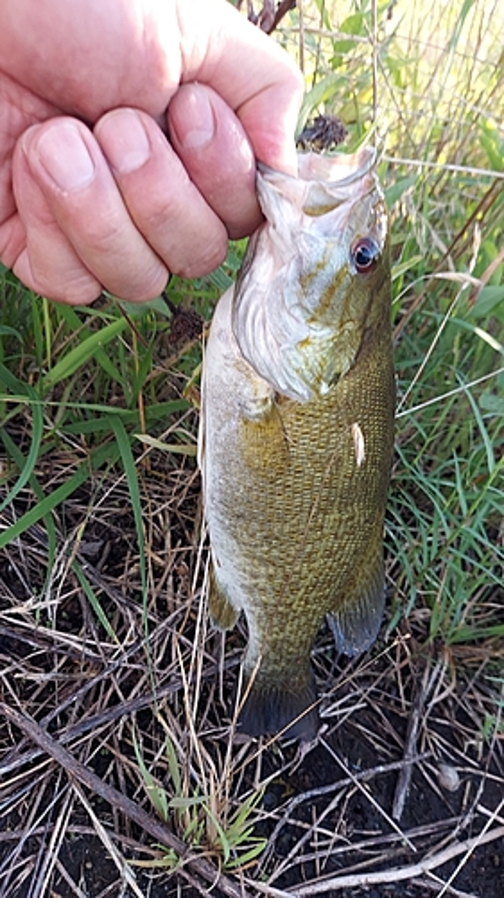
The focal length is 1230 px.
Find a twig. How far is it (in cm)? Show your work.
Position in the image: (409, 749)
Opposite edges: (395, 819), (425, 665)
Span in the image = √((425 − 395)² + (819 − 665)²) = 157 px
True span ≈ 7.0 cm
Depth = focal length × true span ÷ span in the image = 1230 × 7.0 ÷ 157 = 54.8 cm
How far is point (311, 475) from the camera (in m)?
0.457
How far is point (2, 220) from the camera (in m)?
0.440
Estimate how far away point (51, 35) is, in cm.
38.5
